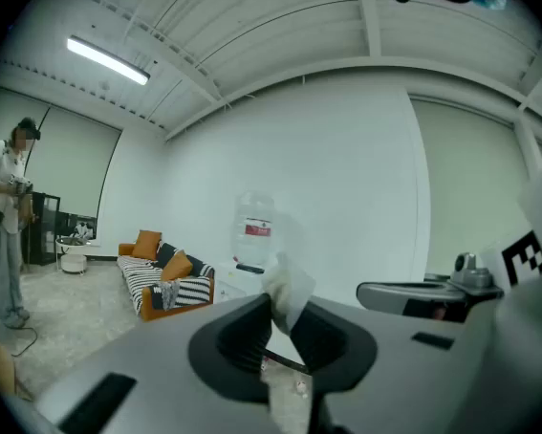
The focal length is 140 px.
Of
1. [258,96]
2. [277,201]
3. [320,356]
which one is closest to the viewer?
[320,356]

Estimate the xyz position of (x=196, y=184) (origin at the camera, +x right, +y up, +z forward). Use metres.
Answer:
(-0.976, 0.435, 1.782)

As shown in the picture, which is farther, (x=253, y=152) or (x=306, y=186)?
(x=253, y=152)

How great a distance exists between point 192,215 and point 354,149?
182.9 cm

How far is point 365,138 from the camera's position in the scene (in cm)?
88.3

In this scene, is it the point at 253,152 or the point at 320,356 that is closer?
the point at 320,356

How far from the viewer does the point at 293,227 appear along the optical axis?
1037 mm

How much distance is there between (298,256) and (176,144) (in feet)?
10.061

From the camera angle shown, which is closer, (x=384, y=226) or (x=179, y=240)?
(x=384, y=226)

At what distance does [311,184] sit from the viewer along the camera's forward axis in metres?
1.032

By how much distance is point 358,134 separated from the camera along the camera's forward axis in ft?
2.994

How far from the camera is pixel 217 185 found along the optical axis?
155.1 cm

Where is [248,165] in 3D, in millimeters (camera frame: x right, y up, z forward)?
(-227, 502, 1378)

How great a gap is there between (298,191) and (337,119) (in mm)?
725

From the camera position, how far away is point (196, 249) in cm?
156.5

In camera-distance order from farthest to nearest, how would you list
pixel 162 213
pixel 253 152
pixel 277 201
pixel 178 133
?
pixel 178 133 → pixel 162 213 → pixel 253 152 → pixel 277 201

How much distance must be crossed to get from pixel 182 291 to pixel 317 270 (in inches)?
42.28

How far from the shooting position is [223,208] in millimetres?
1440

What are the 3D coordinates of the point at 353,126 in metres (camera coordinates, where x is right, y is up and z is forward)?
(0.637, 0.728, 0.942)

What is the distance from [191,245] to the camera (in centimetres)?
162.7

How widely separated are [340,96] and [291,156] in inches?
30.79

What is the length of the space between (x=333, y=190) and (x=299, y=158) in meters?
0.397

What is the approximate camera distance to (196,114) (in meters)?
1.887
